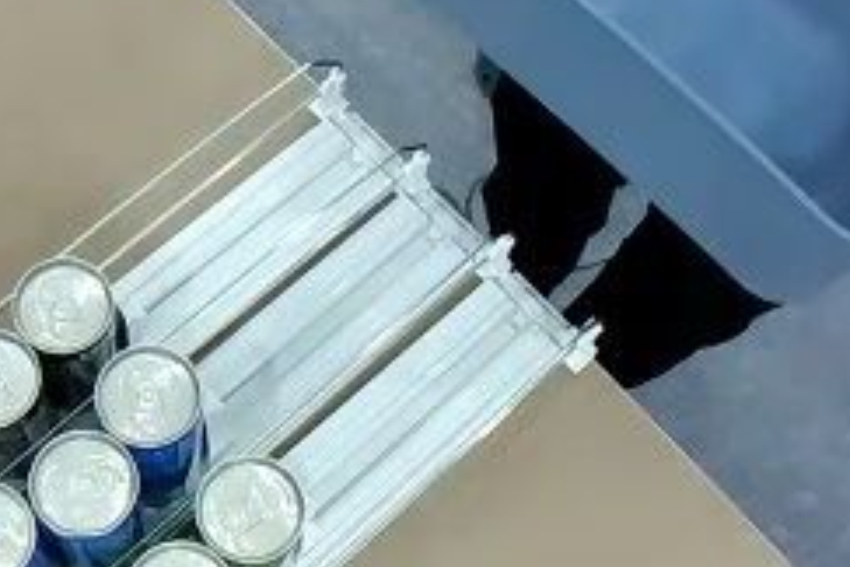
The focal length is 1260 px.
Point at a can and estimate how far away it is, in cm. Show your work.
Pixel: (71, 488)
Edges: (42, 533), (135, 465)
Span in the image = √((135 - 42)² + (533 - 465)²) = 115 px
Actual span ≈ 5.4 cm
Depth = focal length · actual span / span in the image = 1260 · 5.4 / 115 = 59.2 cm
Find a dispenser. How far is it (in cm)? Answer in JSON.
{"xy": [334, 299], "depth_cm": 76.6}
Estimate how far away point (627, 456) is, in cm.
75.0
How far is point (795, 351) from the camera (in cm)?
178.6
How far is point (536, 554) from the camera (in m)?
0.725
